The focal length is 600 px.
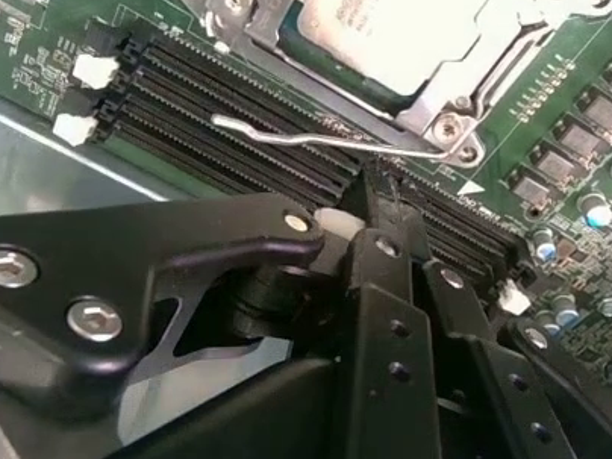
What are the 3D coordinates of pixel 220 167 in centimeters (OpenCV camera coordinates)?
(-2.7, -2.0, 19.6)

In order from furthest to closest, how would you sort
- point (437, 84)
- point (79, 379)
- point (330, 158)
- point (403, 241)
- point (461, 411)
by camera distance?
point (330, 158)
point (437, 84)
point (403, 241)
point (461, 411)
point (79, 379)

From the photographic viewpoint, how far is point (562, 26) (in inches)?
6.29

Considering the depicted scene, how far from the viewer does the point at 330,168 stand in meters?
0.190

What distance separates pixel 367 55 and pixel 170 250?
0.319ft

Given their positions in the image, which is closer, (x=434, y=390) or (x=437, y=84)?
(x=434, y=390)

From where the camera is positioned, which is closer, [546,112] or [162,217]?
[162,217]

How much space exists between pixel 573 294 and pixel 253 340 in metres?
0.148

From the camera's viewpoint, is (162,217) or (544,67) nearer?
(162,217)

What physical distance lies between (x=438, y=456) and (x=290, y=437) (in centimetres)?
1.8

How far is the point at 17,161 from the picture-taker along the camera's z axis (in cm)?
18.1

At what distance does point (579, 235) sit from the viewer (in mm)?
197

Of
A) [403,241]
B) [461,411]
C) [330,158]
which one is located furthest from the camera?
[330,158]

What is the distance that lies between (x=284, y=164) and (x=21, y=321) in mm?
132

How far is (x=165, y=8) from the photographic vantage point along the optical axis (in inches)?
6.69

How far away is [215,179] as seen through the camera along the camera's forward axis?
19.8 cm

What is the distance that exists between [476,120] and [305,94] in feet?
0.166

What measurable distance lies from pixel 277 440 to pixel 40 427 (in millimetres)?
27

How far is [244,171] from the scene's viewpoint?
0.195 metres

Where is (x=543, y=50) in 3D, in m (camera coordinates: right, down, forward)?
(0.066, -0.050, 0.164)

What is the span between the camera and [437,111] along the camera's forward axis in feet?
0.560

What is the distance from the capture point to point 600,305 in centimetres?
21.3

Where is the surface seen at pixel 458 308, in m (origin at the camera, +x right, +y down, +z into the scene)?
(0.029, 0.015, 0.113)
